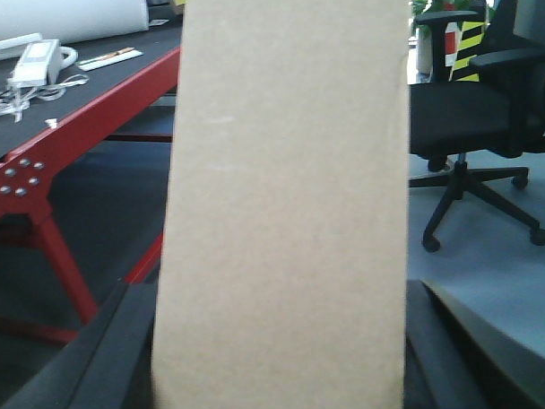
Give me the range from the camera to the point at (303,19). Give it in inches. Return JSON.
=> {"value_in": 3.5}
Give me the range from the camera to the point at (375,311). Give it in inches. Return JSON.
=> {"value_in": 3.3}
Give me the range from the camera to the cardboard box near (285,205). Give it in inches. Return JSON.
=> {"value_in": 3.3}
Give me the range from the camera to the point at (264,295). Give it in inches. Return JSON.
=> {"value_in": 3.3}
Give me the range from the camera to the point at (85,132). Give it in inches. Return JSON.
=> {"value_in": 44.8}
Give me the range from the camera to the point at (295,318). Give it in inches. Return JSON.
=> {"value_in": 3.3}
